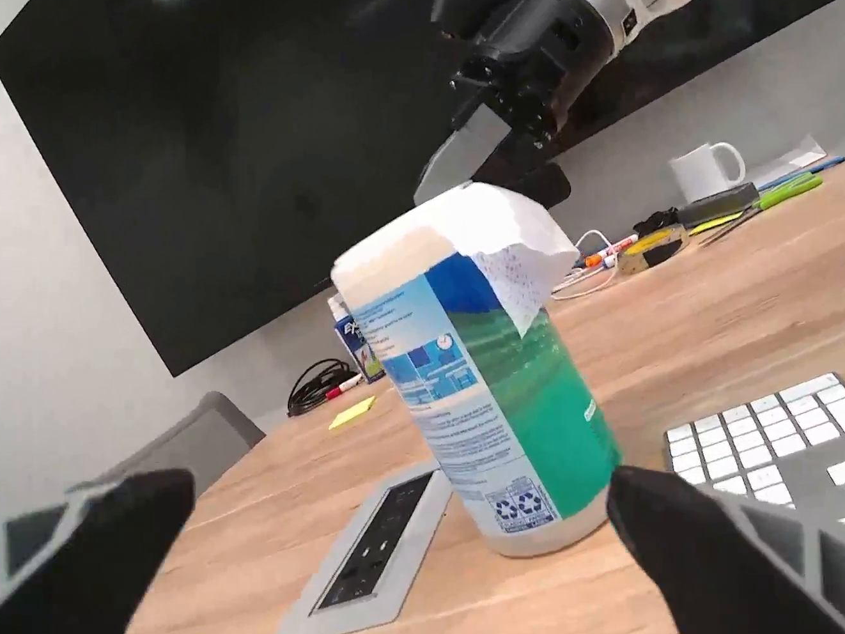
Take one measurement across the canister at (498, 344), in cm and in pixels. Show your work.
True span ≈ 21.3 cm
Opposite edges: (417, 205), (602, 522)
Span in pixels = √((602 - 417)² + (522 - 205)²) = 367 px
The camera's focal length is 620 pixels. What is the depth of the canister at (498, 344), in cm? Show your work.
Depth = focal length × true span / span in pixels = 620 × 21.3 / 367 = 36.0 cm
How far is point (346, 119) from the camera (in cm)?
118.1
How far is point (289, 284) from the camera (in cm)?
132.7
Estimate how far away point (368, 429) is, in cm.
88.7
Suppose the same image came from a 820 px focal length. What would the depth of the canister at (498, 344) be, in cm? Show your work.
Depth = focal length × true span / span in pixels = 820 × 21.3 / 367 = 47.6 cm
